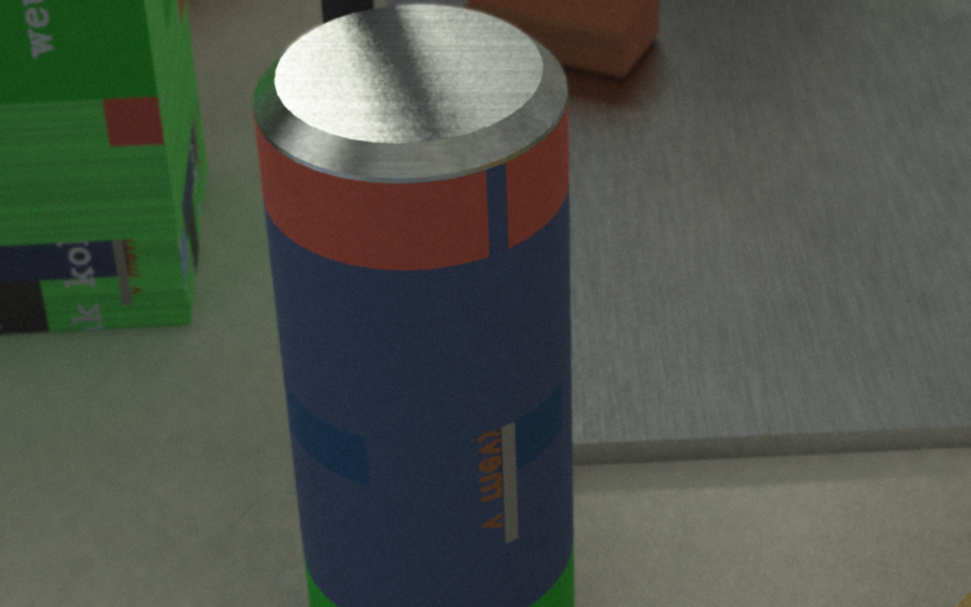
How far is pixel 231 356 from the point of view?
52.5 centimetres

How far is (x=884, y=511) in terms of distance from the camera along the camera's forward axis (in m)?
0.474

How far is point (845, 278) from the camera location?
531 mm

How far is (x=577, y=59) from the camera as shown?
610mm

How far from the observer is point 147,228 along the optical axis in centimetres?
51.6

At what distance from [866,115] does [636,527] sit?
168mm

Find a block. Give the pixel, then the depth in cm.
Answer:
[582,29], 60.4 cm

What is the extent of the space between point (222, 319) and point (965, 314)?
178 mm

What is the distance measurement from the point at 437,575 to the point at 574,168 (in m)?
0.195

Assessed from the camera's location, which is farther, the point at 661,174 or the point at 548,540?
the point at 661,174

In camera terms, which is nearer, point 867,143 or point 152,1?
point 152,1

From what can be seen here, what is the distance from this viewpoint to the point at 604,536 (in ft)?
1.543

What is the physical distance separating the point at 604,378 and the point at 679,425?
0.077 ft

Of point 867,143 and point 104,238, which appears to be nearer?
point 104,238

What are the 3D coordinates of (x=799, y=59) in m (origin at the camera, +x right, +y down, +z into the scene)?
(0.088, -0.068, 0.614)

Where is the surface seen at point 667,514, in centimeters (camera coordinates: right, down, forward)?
(4.0, 4.6, 47.5)

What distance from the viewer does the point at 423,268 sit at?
1.179 feet

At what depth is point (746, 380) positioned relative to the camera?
0.501m
